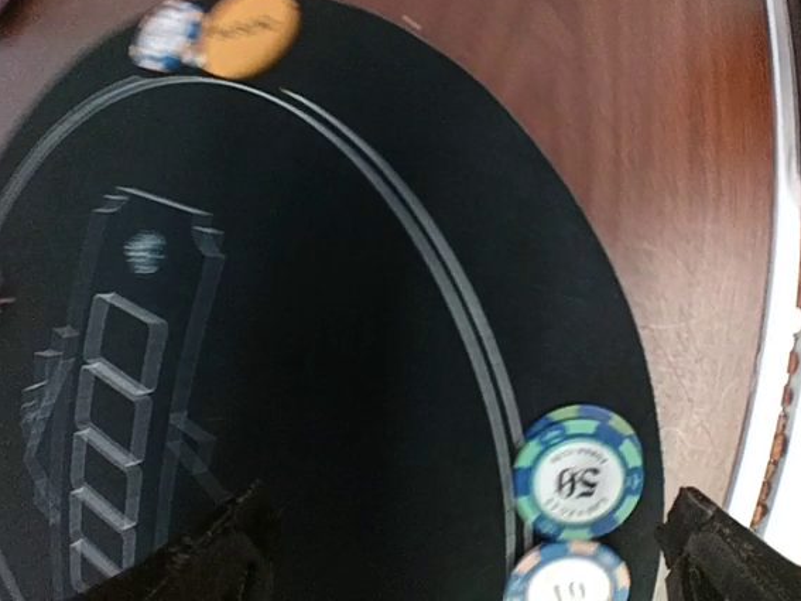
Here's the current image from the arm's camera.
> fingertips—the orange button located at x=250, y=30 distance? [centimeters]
The fingertips are 20.5 cm from the orange button located at x=250, y=30.
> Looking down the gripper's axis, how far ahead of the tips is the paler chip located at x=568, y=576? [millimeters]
The paler chip located at x=568, y=576: 15 mm.
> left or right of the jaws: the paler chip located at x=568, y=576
Right, as far as I can tell.
